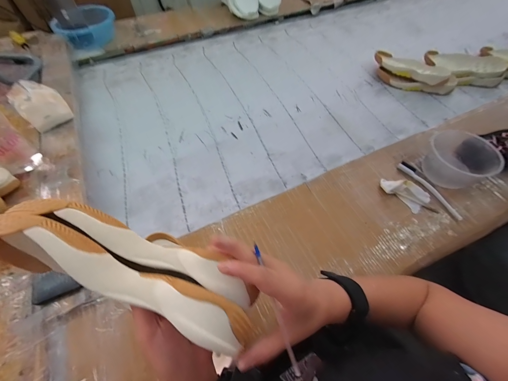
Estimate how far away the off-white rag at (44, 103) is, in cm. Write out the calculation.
Edges: (17, 81), (60, 124)
Physical size across the line of sight ~ 16.3 cm
Apparent size = sqrt((60 - 17)**2 + (124 - 81)**2) = 61 px
Focal length ~ 230 px
Depth = focal length * physical size / apparent size = 230 * 16.3 / 61 = 61.5 cm
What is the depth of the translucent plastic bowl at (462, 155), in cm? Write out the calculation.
Edges: (421, 160), (504, 160)
Physical size across the line of sight ~ 19.4 cm
Apparent size = 504 - 421 = 83 px
Depth = focal length * physical size / apparent size = 230 * 19.4 / 83 = 53.8 cm
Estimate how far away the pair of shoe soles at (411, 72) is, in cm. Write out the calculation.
Edges: (375, 60), (457, 83)
Physical size across the line of sight ~ 31.0 cm
Apparent size = sqrt((457 - 375)**2 + (83 - 60)**2) = 85 px
Depth = focal length * physical size / apparent size = 230 * 31.0 / 85 = 83.9 cm
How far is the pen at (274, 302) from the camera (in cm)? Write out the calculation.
Edges: (254, 243), (299, 379)
Physical size across the line of sight ~ 13.3 cm
Apparent size = sqrt((299 - 254)**2 + (379 - 243)**2) = 143 px
Depth = focal length * physical size / apparent size = 230 * 13.3 / 143 = 21.4 cm
